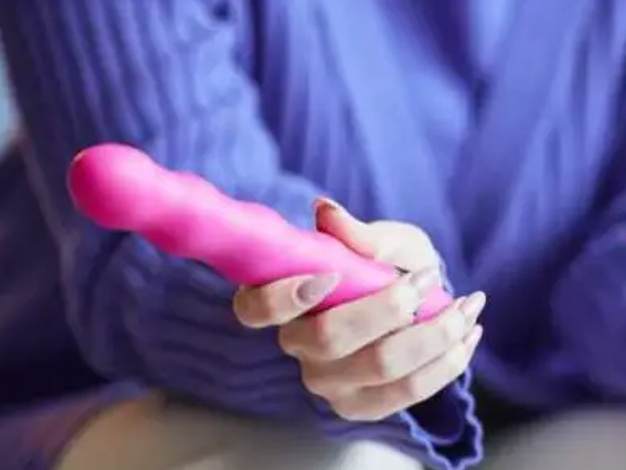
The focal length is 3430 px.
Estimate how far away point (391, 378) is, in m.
1.581
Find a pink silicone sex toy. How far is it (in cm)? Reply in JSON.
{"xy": [218, 228], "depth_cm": 136.3}
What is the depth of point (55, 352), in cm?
202.1
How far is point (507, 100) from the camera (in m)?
2.052
